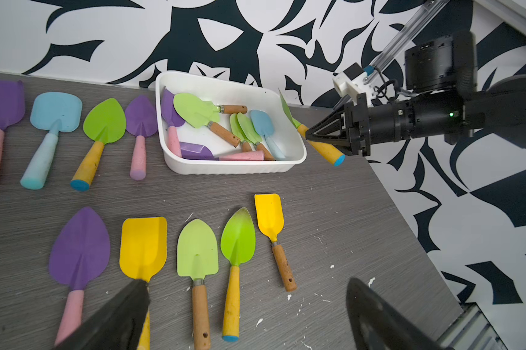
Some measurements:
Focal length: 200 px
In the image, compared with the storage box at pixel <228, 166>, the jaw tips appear lower.
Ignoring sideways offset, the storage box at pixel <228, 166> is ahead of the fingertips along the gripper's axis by 12.5in.
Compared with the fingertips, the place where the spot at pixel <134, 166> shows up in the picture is higher.
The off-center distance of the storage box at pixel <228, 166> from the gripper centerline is 1.1in to the left.
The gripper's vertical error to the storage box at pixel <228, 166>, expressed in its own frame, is 3.2in down.
